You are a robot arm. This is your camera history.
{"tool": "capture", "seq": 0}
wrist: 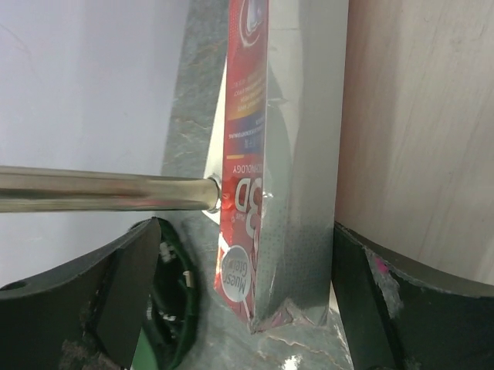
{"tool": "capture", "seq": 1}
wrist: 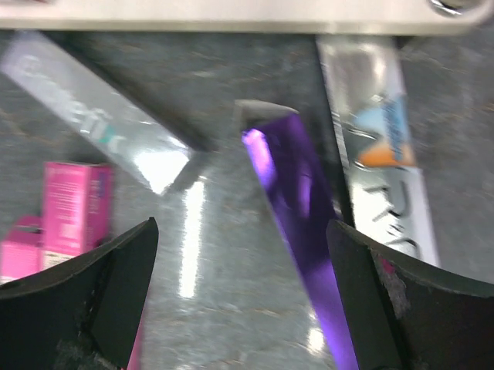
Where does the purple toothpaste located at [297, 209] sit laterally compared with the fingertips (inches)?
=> 1.4 to the right
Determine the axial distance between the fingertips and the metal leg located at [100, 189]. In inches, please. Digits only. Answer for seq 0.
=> 1.4
